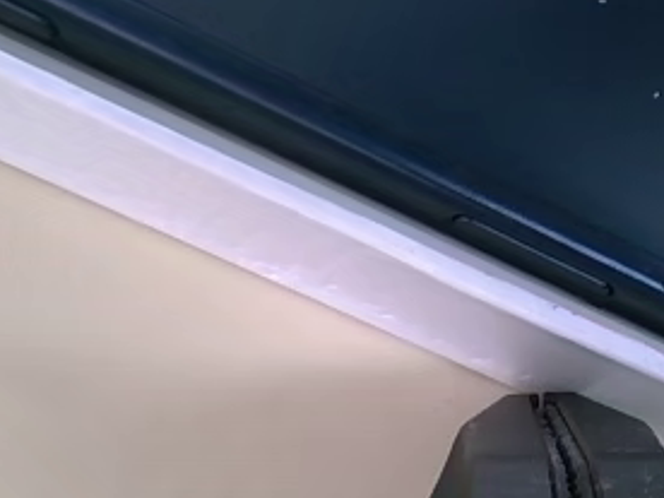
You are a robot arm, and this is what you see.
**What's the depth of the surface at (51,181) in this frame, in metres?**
~0.103 metres

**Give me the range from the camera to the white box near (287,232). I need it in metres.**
~0.092 metres

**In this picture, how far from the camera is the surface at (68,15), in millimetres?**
~87 millimetres

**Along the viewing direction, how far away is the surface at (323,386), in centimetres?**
~10.1 centimetres

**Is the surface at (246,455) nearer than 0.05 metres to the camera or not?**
no

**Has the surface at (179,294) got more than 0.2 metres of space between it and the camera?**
no

